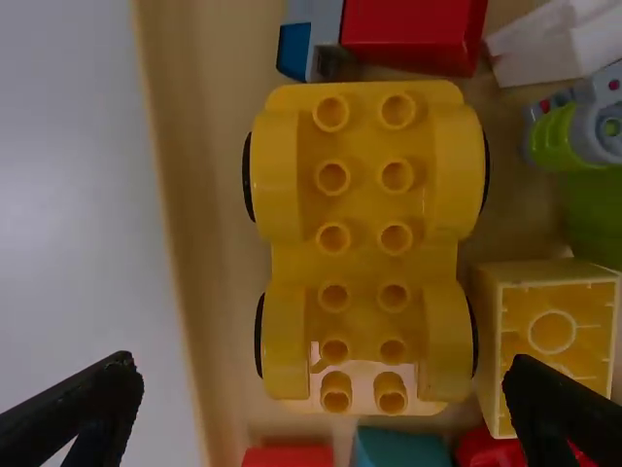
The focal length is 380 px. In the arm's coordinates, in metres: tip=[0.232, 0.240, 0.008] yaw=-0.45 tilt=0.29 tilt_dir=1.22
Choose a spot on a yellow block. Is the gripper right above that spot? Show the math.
Yellow block: at (367, 170)
Where the gripper would land: (321, 374)
Error right in the picture: about 0.011 m
Error up in the picture: about 0.050 m
Picture right, in the arm's axes = (cos(yaw), sin(yaw)) = (cos(-0.45), sin(-0.45)) = (0.900, -0.435)
Picture up, in the arm's axes = (-sin(yaw), cos(yaw)) = (0.435, 0.900)
Move = error right * picture right + error up * picture up = 0.011 * (0.900, -0.435) + 0.050 * (0.435, 0.900) = (0.032, 0.040) m
New position = tip + move = (0.232, 0.240) + (0.032, 0.040) = (0.264, 0.280) m
Length of the move = sqrt(0.032^2 + 0.040^2) = 0.051 m
Lined up (within 0.02 m)? 0.051 >= 0.02, so no
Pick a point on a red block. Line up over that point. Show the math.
Red block: at (424, 36)
Where the gripper would land: (321, 374)
Error right in the picture: about 0.023 m
Error up in the picture: about 0.080 m
Picture right, in the arm's axes = (cos(yaw), sin(yaw)) = (cos(-0.45), sin(-0.45)) = (0.900, -0.435)
Picture up, in the arm's axes = (-sin(yaw), cos(yaw)) = (0.435, 0.900)
Move = error right * picture right + error up * picture up = 0.023 * (0.900, -0.435) + 0.080 * (0.435, 0.900) = (0.055, 0.062) m
New position = tip + move = (0.232, 0.240) + (0.055, 0.062) = (0.287, 0.302) m
Length of the move = sqrt(0.055^2 + 0.062^2) = 0.083 m
Lined up to begin with (within 0.02 m)? 0.083 >= 0.02, so no
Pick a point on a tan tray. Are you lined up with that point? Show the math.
Tan tray: at (208, 51)
Where the gripper would land: (321, 374)
Error right in the picture: about -0.035 m
Error up in the picture: about 0.087 m
Picture right, in the arm's axes = (cos(yaw), sin(yaw)) = (cos(-0.45), sin(-0.45)) = (0.900, -0.435)
Picture up, in the arm's axes = (-sin(yaw), cos(yaw)) = (0.435, 0.900)
Move = error right * picture right + error up * picture up = -0.035 * (0.900, -0.435) + 0.087 * (0.435, 0.900) = (0.006, 0.094) m
New position = tip + move = (0.232, 0.240) + (0.006, 0.094) = (0.238, 0.334) m
Length of the move = sqrt(0.006^2 + 0.094^2) = 0.094 m
Lined up (within 0.02 m)? 0.094 >= 0.02, so no
